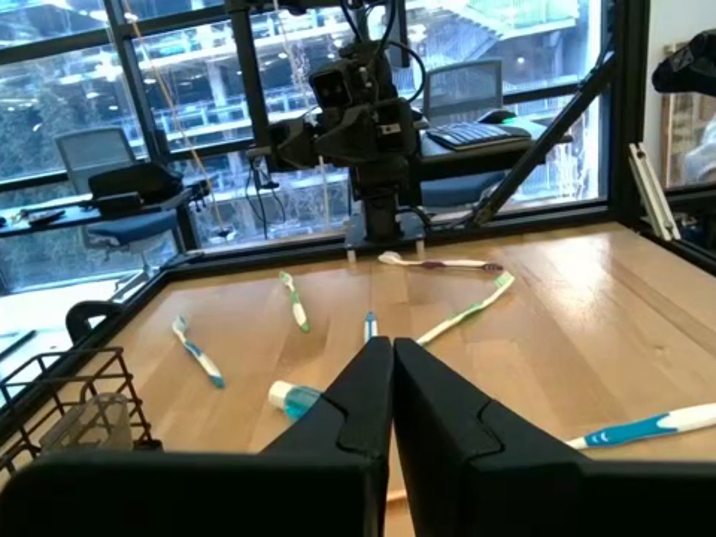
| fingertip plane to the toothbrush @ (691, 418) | 176 mm |
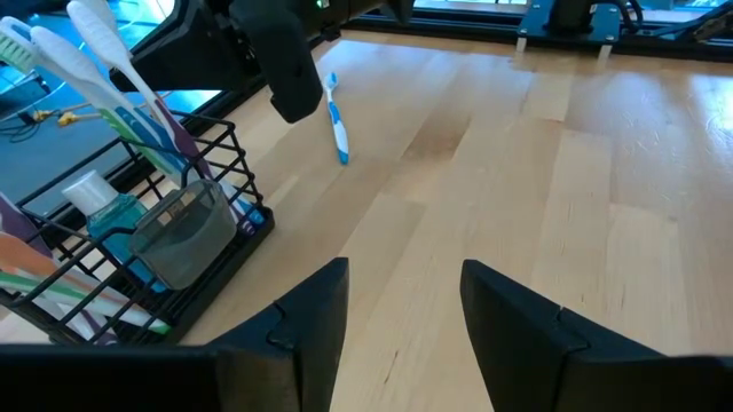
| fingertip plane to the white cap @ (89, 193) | 121 mm |
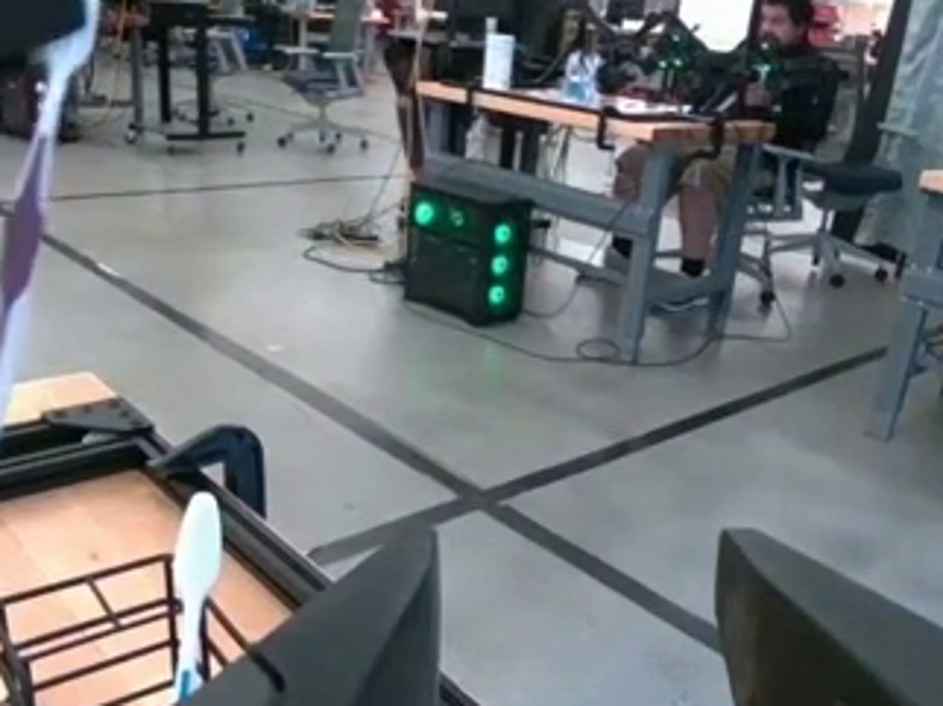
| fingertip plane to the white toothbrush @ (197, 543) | 166 mm |
